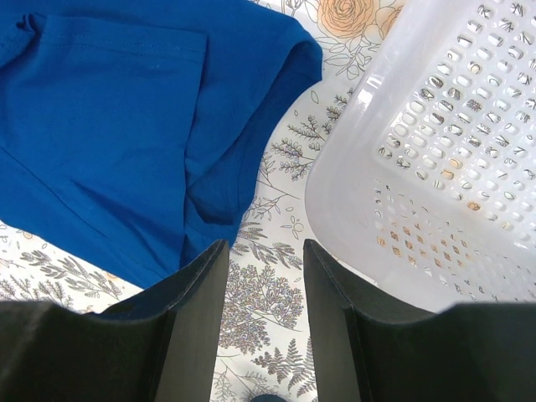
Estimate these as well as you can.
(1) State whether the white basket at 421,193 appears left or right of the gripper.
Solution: Right.
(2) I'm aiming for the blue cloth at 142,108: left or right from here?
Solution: Left.
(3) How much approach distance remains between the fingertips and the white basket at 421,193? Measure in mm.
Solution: About 86 mm.
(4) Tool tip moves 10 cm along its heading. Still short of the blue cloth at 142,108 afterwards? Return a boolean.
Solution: True
